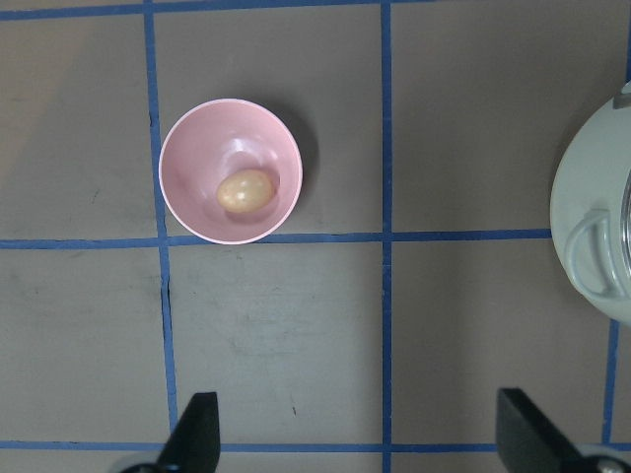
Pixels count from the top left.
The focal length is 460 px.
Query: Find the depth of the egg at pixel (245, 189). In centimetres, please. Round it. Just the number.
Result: 45
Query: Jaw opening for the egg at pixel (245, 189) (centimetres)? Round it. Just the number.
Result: 6
